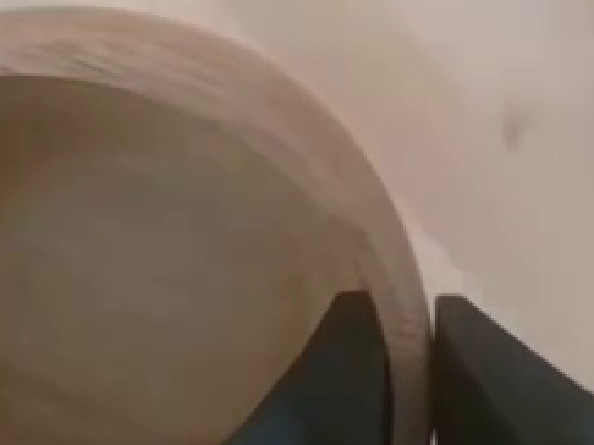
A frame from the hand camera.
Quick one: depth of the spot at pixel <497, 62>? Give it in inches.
12 inches
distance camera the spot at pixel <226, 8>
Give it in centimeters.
30 centimeters
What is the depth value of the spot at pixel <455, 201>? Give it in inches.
12 inches
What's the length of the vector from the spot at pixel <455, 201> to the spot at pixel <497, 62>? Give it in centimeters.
6 centimeters
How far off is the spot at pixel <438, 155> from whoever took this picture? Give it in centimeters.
30 centimeters
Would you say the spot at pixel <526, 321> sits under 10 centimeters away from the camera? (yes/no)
no
